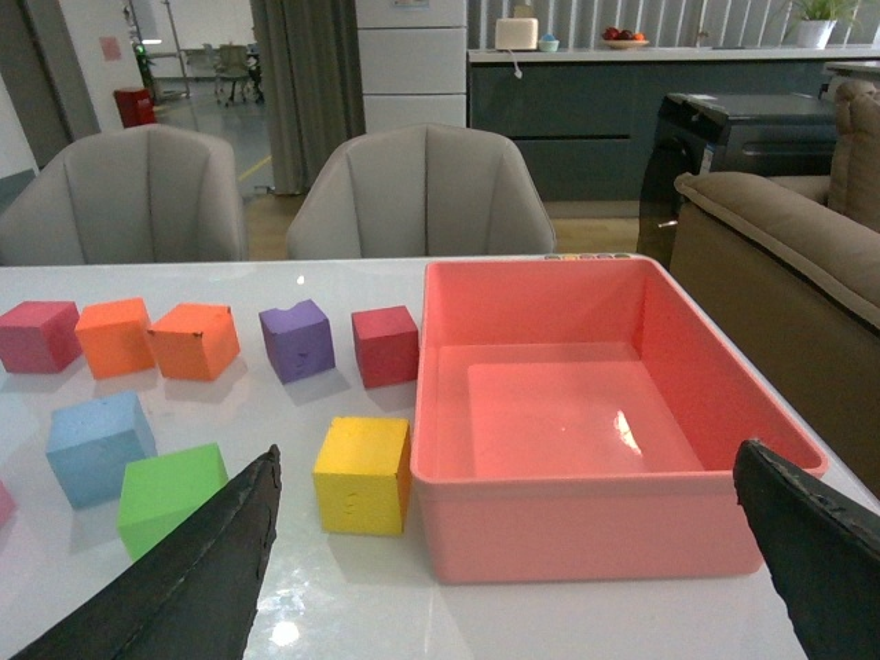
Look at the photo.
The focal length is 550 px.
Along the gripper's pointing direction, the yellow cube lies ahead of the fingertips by 201 millimetres.
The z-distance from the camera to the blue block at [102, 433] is 418 millimetres.
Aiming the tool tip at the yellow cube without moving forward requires 62 millimetres to the left and 202 millimetres down.
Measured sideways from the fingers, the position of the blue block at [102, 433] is 269 millimetres to the left.
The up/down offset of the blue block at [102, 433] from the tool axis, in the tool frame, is 205 millimetres down.
